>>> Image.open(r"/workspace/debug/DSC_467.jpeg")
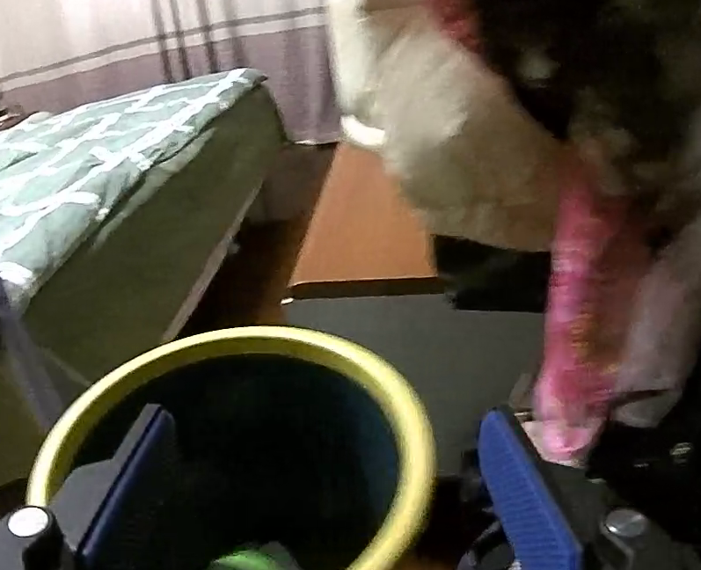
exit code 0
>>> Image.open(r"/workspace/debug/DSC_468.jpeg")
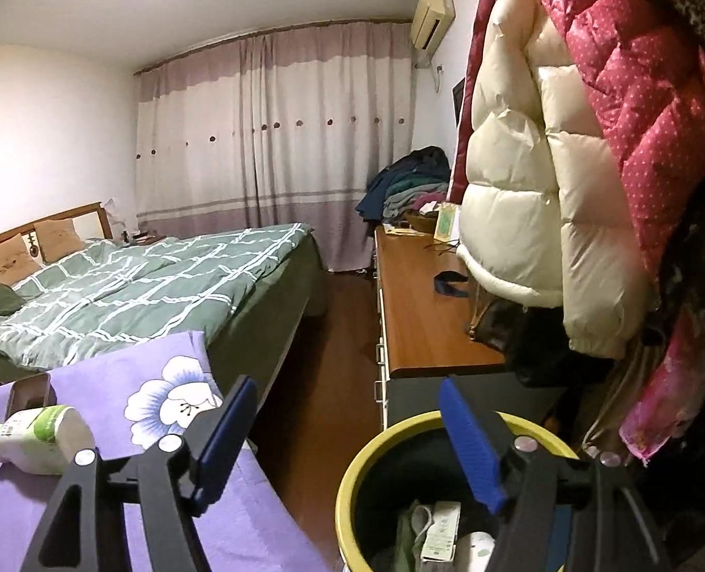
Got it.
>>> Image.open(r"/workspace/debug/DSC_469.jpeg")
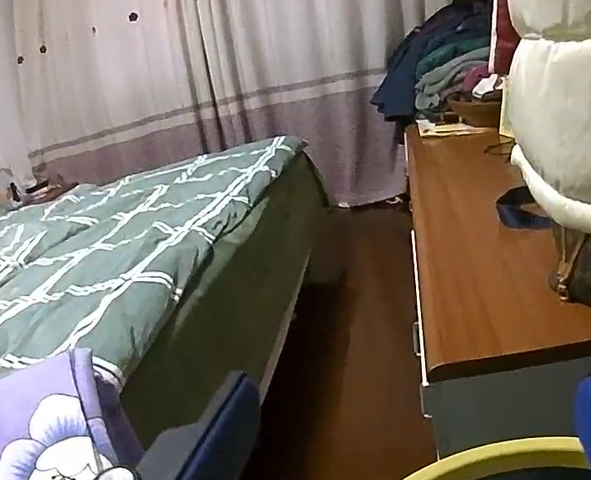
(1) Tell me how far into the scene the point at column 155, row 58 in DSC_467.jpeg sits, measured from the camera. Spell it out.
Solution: One hundred nine inches
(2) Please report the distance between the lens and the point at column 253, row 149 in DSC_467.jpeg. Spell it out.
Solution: Seventy-four inches
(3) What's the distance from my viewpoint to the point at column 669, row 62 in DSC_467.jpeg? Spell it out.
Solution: Six inches
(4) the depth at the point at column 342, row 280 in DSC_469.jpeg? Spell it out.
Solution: Eighty-seven inches
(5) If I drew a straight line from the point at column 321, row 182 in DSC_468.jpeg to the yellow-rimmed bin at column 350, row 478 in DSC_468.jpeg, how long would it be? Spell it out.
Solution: One hundred nine inches
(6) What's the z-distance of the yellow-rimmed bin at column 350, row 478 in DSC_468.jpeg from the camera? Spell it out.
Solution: Nine inches
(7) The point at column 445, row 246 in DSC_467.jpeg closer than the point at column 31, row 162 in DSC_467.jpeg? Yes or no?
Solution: Yes
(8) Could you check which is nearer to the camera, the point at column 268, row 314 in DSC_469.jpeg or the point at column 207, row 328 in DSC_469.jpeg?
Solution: The point at column 207, row 328 in DSC_469.jpeg
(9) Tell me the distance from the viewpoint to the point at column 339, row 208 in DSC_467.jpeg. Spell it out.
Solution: Thirty-three inches
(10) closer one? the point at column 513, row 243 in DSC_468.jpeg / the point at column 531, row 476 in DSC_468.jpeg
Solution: The point at column 531, row 476 in DSC_468.jpeg
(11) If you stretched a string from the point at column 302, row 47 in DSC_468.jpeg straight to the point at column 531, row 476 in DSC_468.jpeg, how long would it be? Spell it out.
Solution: One hundred twenty-nine inches
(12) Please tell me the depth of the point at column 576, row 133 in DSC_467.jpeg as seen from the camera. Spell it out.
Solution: Seven inches
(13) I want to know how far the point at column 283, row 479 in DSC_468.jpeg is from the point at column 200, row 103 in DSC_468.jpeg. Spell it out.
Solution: One hundred twenty-eight inches
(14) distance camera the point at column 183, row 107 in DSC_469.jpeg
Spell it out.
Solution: One hundred seventeen inches
